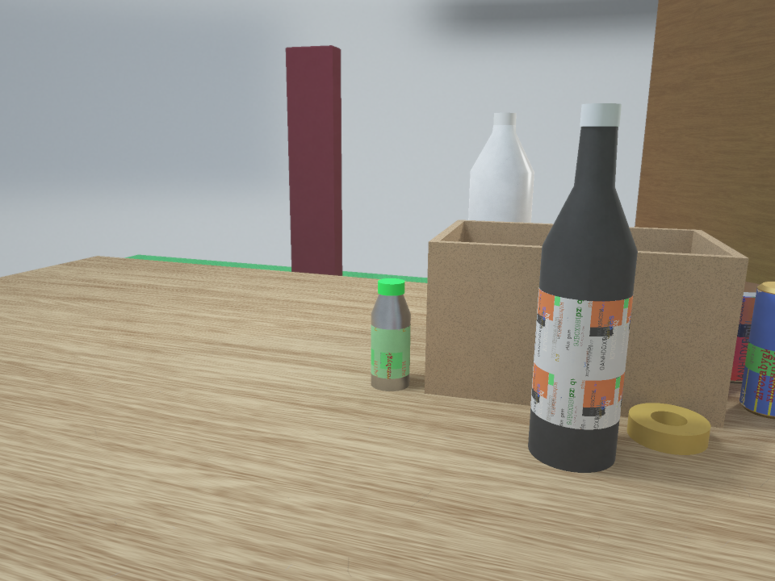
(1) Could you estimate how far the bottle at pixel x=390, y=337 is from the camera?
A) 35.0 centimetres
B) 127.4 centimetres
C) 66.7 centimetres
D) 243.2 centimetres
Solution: C)
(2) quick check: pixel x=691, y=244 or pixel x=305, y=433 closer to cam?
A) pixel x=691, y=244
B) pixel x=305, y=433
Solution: B)
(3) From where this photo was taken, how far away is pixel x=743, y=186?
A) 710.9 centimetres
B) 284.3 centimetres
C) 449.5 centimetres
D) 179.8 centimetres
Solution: C)
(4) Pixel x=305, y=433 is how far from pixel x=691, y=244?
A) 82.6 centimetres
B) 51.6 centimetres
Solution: B)
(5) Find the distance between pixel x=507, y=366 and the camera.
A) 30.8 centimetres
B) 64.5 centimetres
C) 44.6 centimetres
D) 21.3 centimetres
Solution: B)
